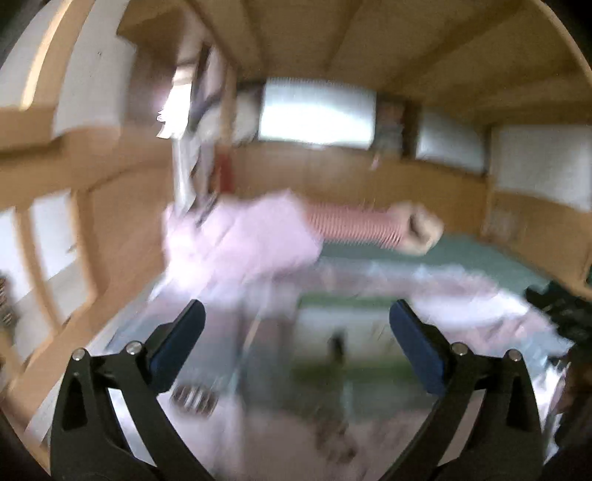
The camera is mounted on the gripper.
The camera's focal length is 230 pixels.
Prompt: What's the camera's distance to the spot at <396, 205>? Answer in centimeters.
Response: The spot at <396, 205> sits 134.6cm from the camera.

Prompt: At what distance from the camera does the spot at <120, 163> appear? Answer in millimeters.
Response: The spot at <120, 163> lies at roughly 389mm from the camera.

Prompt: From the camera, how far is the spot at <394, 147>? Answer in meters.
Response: From the lens, the spot at <394, 147> is about 1.484m away.

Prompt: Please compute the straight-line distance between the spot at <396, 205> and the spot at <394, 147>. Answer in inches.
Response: The straight-line distance between the spot at <396, 205> and the spot at <394, 147> is 19.3in.

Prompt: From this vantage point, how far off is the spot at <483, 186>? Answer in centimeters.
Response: The spot at <483, 186> appears at a camera distance of 130.5cm.

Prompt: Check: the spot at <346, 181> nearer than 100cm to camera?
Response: No.

